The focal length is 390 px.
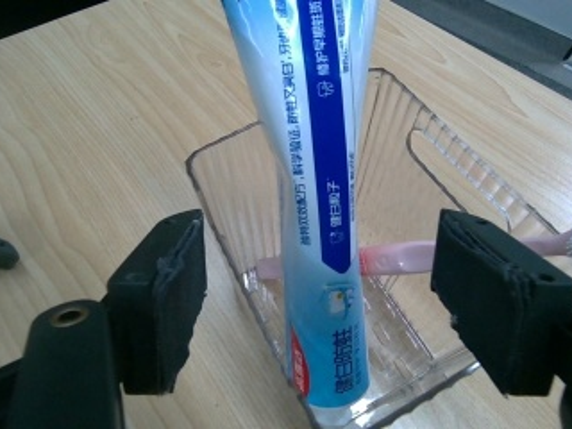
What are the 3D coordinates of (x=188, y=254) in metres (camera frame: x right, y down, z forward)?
(-0.021, 0.009, 0.083)

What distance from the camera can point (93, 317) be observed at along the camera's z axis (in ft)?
0.214

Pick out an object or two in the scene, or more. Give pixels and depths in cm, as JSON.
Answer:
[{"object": "pink toothbrush", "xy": [399, 258], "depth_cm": 15.3}]

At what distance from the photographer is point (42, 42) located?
0.370 m

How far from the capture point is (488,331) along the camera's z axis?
0.252ft

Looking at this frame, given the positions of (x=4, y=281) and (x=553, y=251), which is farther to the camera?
(x=4, y=281)

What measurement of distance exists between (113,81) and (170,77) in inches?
1.96

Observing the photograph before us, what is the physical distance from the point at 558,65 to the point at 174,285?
1.587m

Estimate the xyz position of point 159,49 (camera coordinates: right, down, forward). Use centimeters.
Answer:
(-11.7, -15.4, 36.1)

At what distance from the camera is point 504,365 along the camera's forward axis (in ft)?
0.238

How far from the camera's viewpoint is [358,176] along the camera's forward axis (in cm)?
20.4

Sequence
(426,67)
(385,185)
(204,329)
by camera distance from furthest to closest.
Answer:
(426,67) > (204,329) > (385,185)

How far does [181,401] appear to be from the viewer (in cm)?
19.7

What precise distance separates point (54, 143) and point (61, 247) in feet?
0.315

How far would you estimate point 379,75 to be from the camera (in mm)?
156

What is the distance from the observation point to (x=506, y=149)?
291mm

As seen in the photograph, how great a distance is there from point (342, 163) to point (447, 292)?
0.174ft

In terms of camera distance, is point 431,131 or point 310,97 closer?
point 310,97
